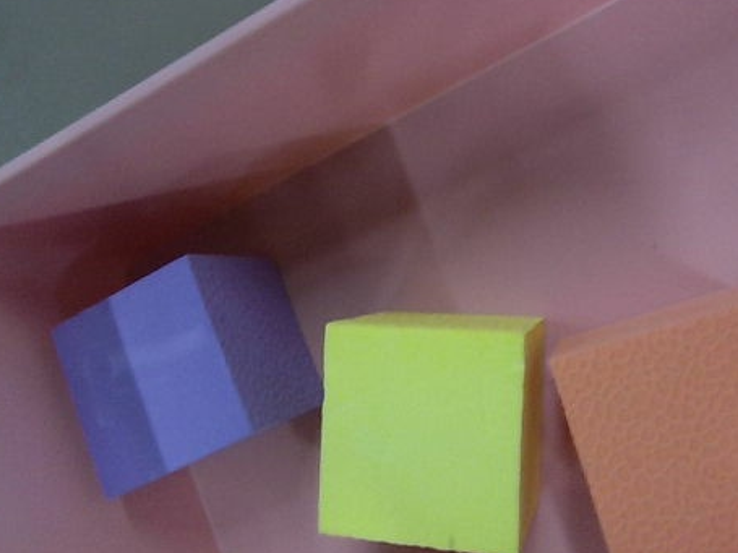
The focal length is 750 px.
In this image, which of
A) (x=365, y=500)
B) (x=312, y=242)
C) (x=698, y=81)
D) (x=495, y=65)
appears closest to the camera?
(x=365, y=500)

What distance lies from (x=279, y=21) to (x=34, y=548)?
190mm

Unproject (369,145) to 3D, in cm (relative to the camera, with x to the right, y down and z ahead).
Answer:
(0.0, -5.3, 30.2)

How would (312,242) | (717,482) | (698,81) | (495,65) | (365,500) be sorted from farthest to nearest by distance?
1. (312,242)
2. (495,65)
3. (698,81)
4. (365,500)
5. (717,482)

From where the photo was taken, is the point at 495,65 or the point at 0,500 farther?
the point at 495,65

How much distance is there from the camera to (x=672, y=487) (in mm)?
219

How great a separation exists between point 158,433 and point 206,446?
19 mm

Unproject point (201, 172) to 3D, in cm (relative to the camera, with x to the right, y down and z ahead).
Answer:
(-6.1, -3.8, 27.3)

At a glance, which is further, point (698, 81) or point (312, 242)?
point (312, 242)

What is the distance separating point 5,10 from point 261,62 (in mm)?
213

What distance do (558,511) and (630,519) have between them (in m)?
0.060

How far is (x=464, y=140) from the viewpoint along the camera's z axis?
28.9 centimetres

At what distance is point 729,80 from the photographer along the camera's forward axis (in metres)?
0.260

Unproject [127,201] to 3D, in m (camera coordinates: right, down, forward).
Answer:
(-0.087, -0.027, 0.272)

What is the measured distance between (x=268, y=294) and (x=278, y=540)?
0.102 meters

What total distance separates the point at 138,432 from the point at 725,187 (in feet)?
0.738

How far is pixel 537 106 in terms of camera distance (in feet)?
0.920

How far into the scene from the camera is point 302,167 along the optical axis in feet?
1.015

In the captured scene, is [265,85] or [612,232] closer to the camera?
[265,85]

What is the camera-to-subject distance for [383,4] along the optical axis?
0.212 m

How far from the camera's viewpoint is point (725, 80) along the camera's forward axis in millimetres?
261

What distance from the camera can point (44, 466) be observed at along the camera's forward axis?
271 millimetres

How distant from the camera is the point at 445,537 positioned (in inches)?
9.12
